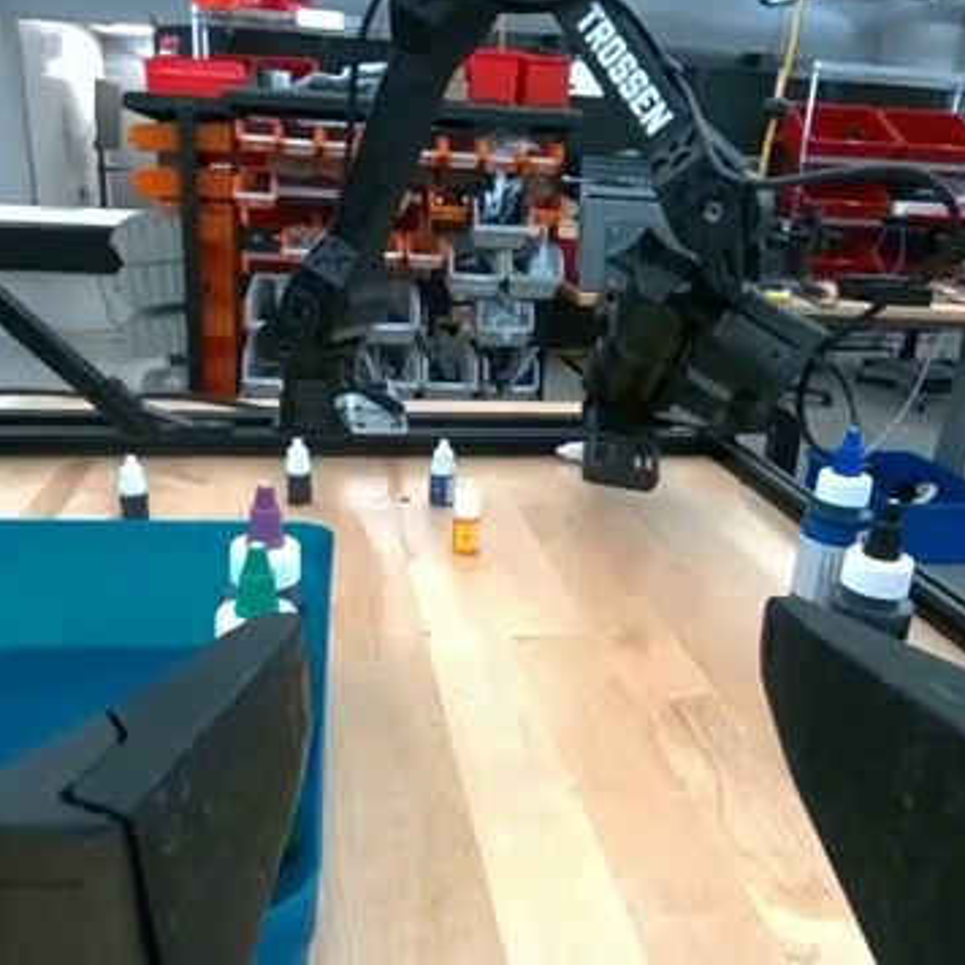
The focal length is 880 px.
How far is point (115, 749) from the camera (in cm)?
6.6
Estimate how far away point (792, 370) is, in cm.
56.4
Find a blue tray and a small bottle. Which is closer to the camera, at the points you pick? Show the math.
Blue tray: pixel (39, 613), depth ≈ 44.0 cm
Small bottle: pixel (871, 597), depth ≈ 37.0 cm
Compare the depths: 37.0 < 44.0
Closer: small bottle
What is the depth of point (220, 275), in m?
2.606
